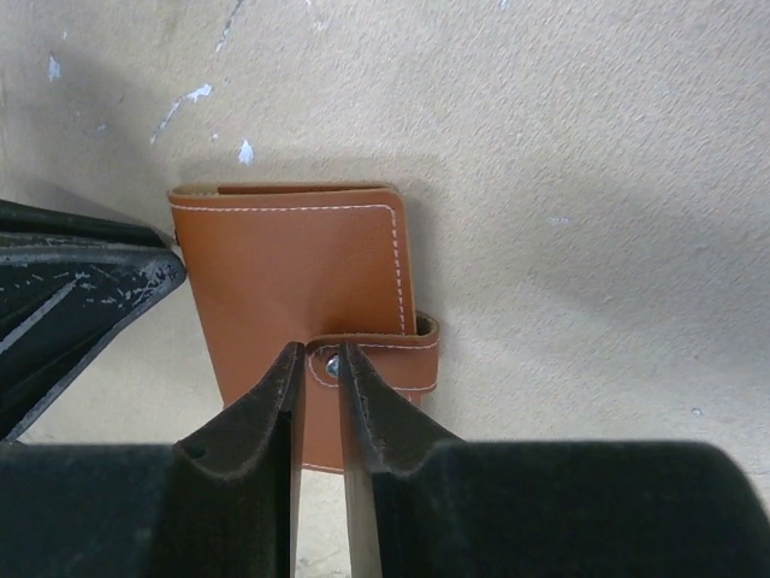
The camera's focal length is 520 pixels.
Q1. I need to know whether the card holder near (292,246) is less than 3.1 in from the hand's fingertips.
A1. yes

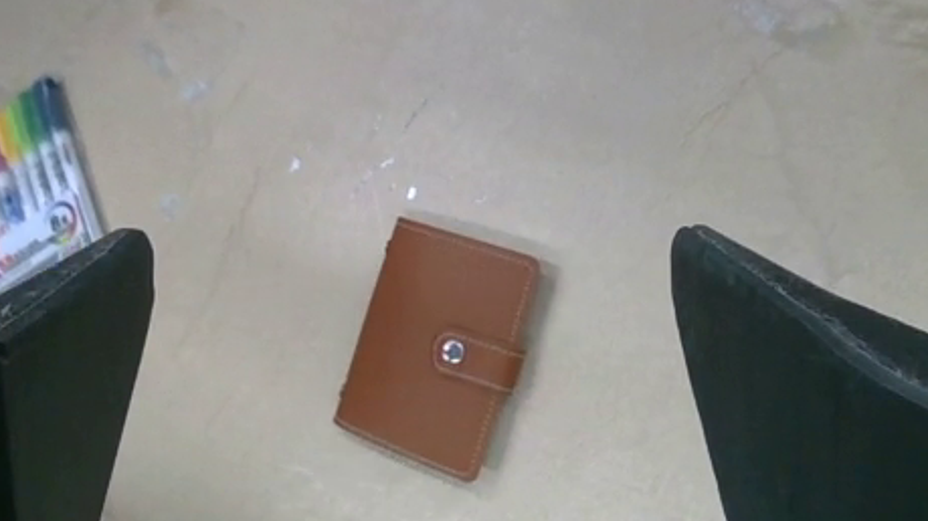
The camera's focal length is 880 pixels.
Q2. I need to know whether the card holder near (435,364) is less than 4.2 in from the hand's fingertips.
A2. no

